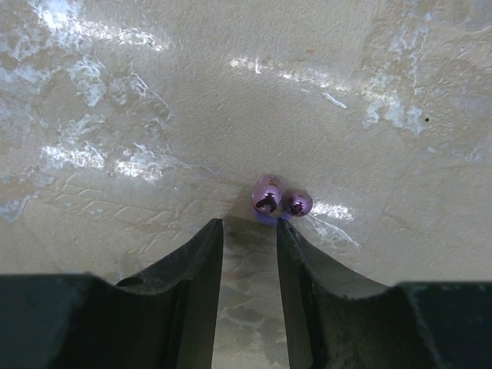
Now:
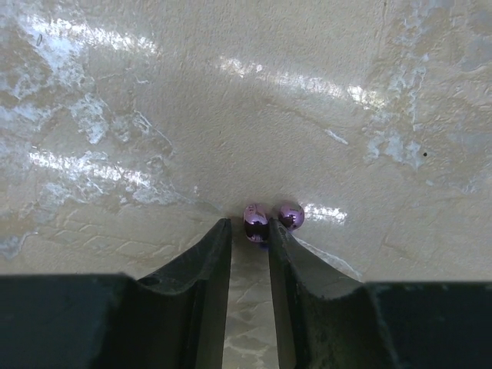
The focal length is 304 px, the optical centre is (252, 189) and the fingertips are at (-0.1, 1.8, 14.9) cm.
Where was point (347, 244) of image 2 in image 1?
[346, 213]
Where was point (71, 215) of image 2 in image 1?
[69, 179]
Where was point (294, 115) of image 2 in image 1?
[292, 78]
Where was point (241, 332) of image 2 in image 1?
[237, 303]
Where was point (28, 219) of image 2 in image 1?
[28, 183]
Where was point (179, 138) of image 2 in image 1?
[176, 101]
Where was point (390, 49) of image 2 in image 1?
[391, 8]
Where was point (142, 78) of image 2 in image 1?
[139, 39]
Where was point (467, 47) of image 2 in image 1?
[471, 5]
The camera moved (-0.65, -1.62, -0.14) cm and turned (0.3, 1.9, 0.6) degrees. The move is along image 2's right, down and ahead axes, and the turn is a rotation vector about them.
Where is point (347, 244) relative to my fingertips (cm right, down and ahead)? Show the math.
In image 1: (346, 213)
Lens distortion: small
Without the rotation = (346, 213) rotated by (-0.3, -1.9, -0.6) degrees = (335, 213)
Shift in y = 213 - 244 = -31 px
Pixels from centre = 213 - 189 = 24 px
Depth = (focal length * move down - pixels from centre * move ahead) / shift = (304 * (-1.62) - 24 * (-0.14)) / (-31) = (-492.48 - (-3.36)) / (-31) = -489.12 / (-31) = 15.8 cm
Right of the camera = (x - centre x) * depth / focal length = (347 - 252) * 15.8 / 304 = 4.9 cm
Down from the camera = (y - centre y) * depth / focal length = (244 - 189) * 15.8 / 304 = 2.9 cm
Offset = (right, down, depth) - fingertips = (4.9, 2.9, 15.8) - (-0.1, 1.8, 14.9) = (5.0, 1.1, 0.9) cm
Is that point where the fingertips would close? no
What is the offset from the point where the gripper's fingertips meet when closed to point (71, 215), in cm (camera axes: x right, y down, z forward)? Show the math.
In image 1: (69, 179)
Lens distortion: small
Without the rotation = (69, 179) rotated by (-0.3, -1.9, -0.6) degrees = (55, 182)
Shift in y = 182 - 215 = -33 px
Pixels from centre = 182 - 189 = -7 px
Depth = (focal length * move down - pixels from centre * move ahead) / shift = (304 * (-1.62) - (-7) * (-0.14)) / (-33) = (-492.48 - 0.98) / (-33) = -493.46 / (-33) = 15.0 cm
Right of the camera = (x - centre x) * depth / focal length = (71 - 252) * 15.0 / 304 = -8.9 cm
Down from the camera = (y - centre y) * depth / focal length = (215 - 189) * 15.0 / 304 = 1.3 cm
Offset = (right, down, depth) - fingertips = (-8.9, 1.3, 15.0) - (-0.1, 1.8, 14.9) = (-8.8, -0.5, 0.1) cm
Is that point where the fingertips would close? no
